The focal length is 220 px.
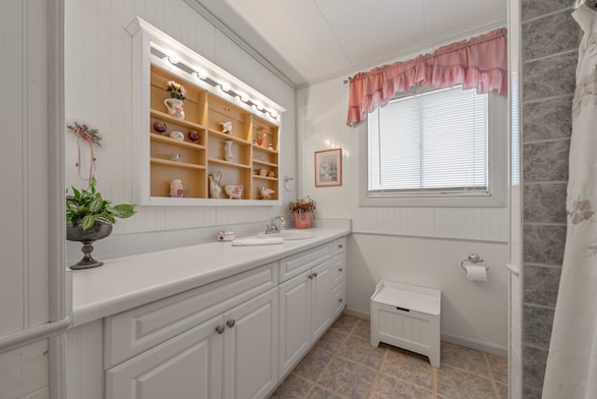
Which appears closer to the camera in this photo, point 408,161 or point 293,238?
point 293,238

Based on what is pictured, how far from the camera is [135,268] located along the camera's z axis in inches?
37.7

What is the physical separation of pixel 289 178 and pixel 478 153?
5.60 ft

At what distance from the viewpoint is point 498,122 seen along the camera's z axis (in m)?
1.72

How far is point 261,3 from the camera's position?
5.19ft

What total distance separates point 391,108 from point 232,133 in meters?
1.52

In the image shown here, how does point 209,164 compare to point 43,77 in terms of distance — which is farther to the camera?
point 209,164

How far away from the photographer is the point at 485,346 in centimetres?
172

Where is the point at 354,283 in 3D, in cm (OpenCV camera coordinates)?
(56, 85, 227)

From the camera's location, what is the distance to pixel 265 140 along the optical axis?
2.19 m

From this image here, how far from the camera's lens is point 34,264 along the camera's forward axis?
43 cm

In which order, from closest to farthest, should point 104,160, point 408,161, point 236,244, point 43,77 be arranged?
point 43,77
point 104,160
point 236,244
point 408,161

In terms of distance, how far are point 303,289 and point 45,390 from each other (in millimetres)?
1231

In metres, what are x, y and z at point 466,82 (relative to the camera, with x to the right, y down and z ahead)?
(1.33, -0.93, 1.78)

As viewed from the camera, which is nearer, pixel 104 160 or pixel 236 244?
pixel 104 160

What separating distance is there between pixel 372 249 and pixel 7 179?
2259 millimetres

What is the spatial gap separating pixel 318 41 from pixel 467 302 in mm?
2499

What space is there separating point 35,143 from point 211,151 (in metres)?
1.29

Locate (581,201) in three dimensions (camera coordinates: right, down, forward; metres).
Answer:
(0.76, 0.00, 0.60)

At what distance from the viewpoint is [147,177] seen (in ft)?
3.98

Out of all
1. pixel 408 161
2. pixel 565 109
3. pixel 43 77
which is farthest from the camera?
pixel 408 161

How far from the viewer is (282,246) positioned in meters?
1.40

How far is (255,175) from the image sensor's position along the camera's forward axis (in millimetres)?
2066
